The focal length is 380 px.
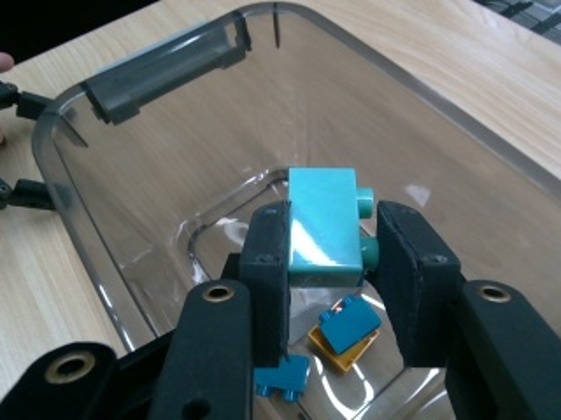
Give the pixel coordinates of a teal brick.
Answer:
(325, 226)

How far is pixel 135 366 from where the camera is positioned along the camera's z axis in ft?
0.213

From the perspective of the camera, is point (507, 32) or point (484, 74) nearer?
point (484, 74)

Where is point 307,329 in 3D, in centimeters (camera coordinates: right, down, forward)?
(1.8, 7.8, 24.7)

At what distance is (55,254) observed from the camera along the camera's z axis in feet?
0.975

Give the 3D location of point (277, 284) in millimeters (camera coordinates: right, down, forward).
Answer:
(0, 14, 72)

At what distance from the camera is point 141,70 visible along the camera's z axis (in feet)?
0.701

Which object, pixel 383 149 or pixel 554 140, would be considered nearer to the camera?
pixel 383 149

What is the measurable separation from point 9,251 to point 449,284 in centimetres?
33.4

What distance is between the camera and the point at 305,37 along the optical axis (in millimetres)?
222

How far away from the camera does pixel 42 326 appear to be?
0.883ft

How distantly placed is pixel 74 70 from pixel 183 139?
0.239 metres

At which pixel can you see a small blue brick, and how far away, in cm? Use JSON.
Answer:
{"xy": [349, 324], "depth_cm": 21.8}

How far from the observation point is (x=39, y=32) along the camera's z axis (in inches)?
23.66

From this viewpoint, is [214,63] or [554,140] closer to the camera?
[214,63]

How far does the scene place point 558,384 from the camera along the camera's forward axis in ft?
0.154

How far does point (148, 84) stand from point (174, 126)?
33 mm

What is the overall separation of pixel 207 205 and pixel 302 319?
0.117 meters

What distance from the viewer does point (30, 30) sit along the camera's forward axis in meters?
0.594
